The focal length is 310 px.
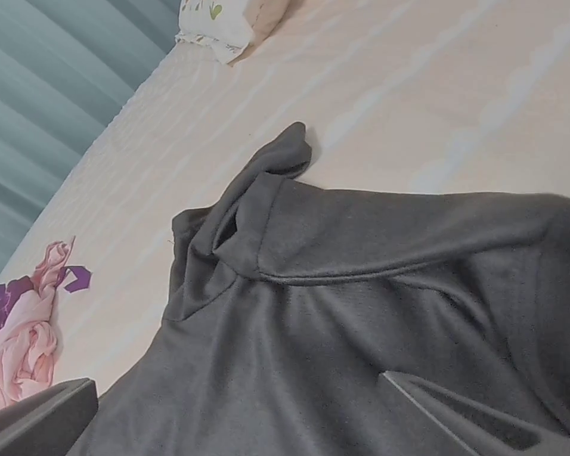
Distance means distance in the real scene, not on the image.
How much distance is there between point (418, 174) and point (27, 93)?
5.053 ft

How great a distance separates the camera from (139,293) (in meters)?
0.252

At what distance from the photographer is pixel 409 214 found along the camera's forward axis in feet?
0.456

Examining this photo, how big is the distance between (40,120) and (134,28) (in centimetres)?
59.5

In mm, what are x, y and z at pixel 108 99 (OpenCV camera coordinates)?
(-775, -585, 1178)

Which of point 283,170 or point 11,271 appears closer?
point 283,170

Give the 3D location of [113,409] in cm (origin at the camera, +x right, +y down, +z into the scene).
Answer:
(-11.9, 13.2, 18.0)

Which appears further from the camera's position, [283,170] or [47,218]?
[47,218]

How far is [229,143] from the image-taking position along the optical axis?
0.290 metres

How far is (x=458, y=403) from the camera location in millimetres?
71

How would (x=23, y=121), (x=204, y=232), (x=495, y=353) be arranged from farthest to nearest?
(x=23, y=121) > (x=204, y=232) > (x=495, y=353)

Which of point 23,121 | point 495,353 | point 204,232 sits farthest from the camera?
point 23,121

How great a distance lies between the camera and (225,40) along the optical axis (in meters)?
0.419

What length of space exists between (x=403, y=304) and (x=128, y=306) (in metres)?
0.233

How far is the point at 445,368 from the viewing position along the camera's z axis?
0.334 ft

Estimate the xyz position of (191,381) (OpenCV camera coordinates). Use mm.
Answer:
(-50, 87, 157)

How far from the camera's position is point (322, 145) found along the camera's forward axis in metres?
0.209

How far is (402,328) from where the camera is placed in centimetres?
11.7

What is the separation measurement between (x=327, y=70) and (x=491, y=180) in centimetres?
17.9

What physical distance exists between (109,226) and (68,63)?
114.3 centimetres

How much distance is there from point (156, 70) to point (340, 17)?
75.3 cm

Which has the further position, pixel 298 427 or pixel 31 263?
pixel 31 263

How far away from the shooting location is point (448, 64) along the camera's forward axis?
181 mm
